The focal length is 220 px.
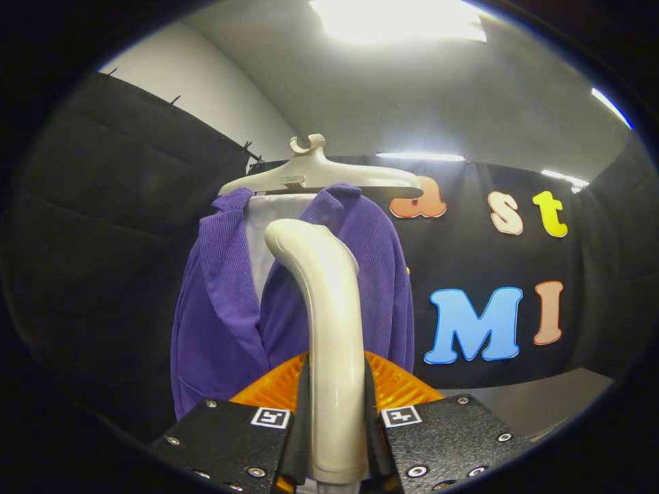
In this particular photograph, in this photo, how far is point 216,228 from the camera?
299 mm

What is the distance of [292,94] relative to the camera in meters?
1.970

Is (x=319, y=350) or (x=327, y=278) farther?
(x=327, y=278)

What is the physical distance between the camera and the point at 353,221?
0.281m

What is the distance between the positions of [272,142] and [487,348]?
8.752 feet

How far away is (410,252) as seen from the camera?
2.660 feet

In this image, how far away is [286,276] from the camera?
0.267 metres

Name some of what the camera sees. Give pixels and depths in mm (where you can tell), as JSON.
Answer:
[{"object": "cream steamer handle", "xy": [328, 329], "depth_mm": 116}, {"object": "purple jacket", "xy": [218, 322]}, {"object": "single cream hanger", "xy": [318, 175]}]

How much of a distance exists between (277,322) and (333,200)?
0.608 feet

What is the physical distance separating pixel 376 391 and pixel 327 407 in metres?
0.026

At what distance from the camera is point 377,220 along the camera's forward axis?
280 mm

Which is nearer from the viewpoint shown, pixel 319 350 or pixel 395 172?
pixel 319 350

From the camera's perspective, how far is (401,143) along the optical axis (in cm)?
265.4

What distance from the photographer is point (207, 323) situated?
0.906 feet

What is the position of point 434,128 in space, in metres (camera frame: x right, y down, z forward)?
(1.256, -1.678, 2.170)

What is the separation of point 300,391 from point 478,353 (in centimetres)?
76.9

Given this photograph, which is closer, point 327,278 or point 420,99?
point 327,278

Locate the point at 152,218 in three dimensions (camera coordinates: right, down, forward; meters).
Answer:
(-0.666, -0.132, 0.649)
